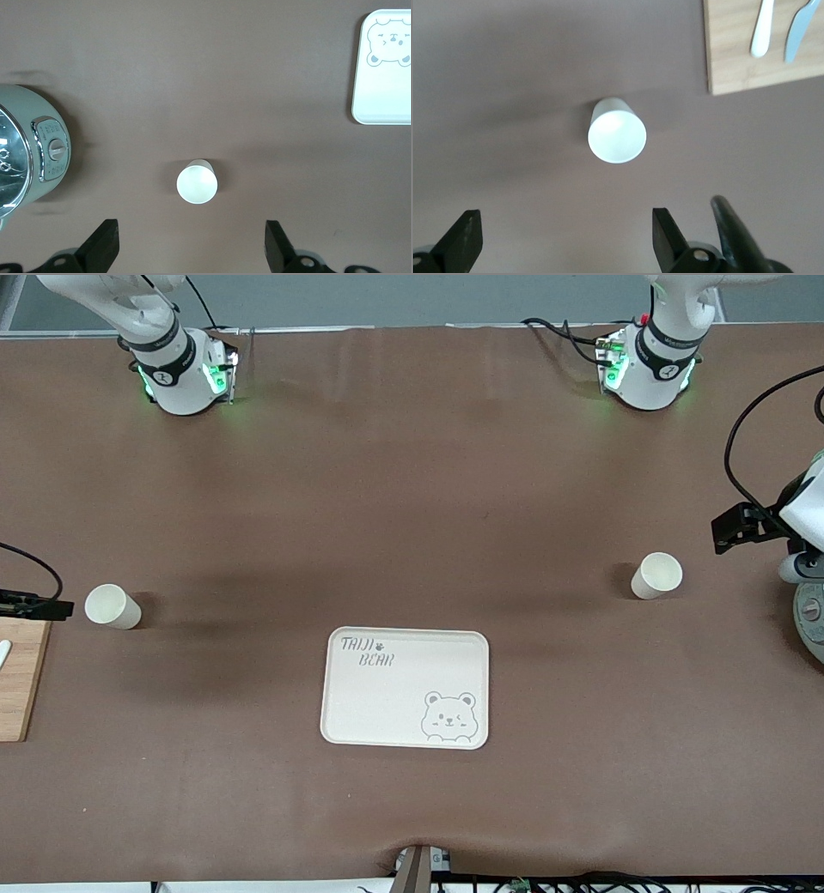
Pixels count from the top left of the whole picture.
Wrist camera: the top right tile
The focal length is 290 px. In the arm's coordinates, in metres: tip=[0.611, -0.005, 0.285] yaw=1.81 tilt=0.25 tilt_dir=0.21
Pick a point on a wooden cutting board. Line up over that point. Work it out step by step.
Wooden cutting board: pixel (733, 8)
Where the gripper would land: (577, 77)
Offset right in the image ≈ 0.211 m
Offset up in the image ≈ 0.099 m
Image right, in the arm's axes = (cos(yaw), sin(yaw)) = (cos(1.81), sin(1.81)) = (-0.237, 0.972)
Image up, in the arm's axes = (-sin(yaw), cos(yaw)) = (-0.972, -0.237)
Move = offset right * image right + offset up * image up = 0.211 * (-0.237, 0.972) + 0.099 * (-0.972, -0.237) = (-0.146, 0.182) m
New position = tip + move = (0.611, -0.005) + (-0.146, 0.182) = (0.465, 0.177) m
Length of the move = sqrt((-0.146)^2 + 0.182^2) = 0.233 m
Already lined up (within 0.02 m)? 0.233 >= 0.02, so no
